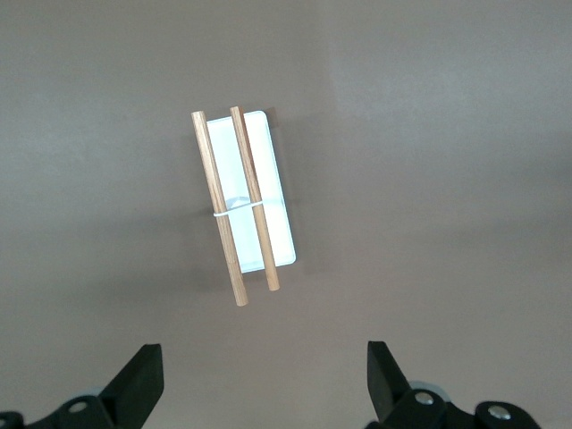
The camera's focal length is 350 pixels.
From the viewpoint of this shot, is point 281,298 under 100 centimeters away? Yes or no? Yes
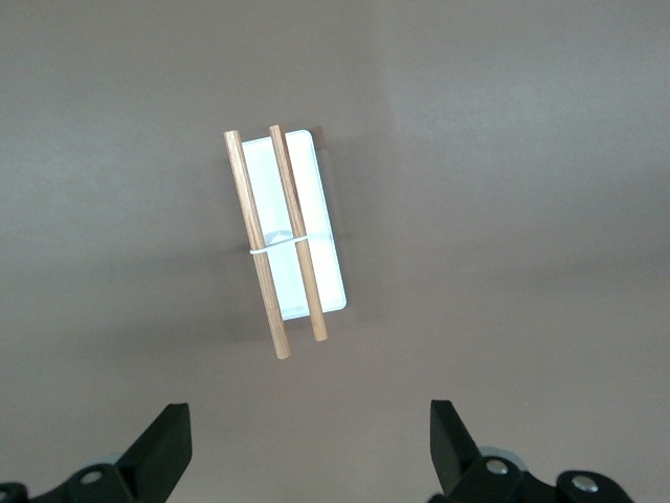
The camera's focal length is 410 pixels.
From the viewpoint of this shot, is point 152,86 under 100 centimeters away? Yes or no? Yes
